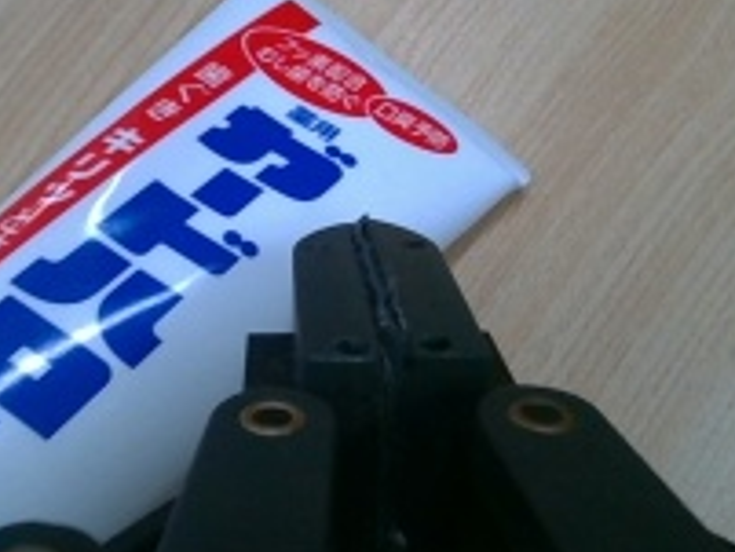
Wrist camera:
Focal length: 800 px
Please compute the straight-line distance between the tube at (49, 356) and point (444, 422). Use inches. 2in
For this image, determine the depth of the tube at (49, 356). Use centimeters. 11cm
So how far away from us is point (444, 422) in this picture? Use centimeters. 8cm
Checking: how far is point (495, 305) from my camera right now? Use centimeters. 14cm
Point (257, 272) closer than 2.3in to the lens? No
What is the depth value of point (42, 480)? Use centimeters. 10cm
